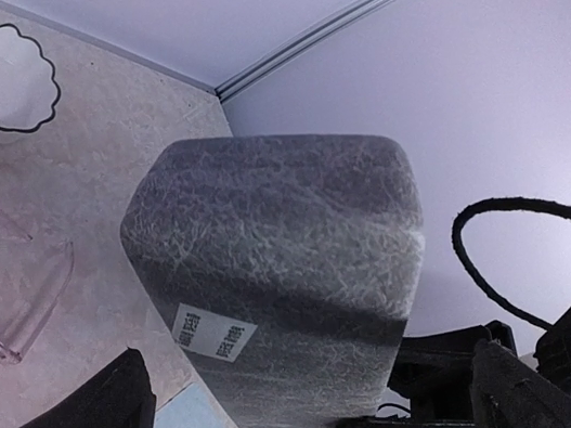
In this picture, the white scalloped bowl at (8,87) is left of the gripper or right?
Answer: Left
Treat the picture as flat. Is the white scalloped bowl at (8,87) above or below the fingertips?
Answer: Above
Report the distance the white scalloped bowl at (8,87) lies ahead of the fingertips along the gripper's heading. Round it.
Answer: Roughly 11 inches
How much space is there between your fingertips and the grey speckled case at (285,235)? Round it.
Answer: Roughly 2 inches
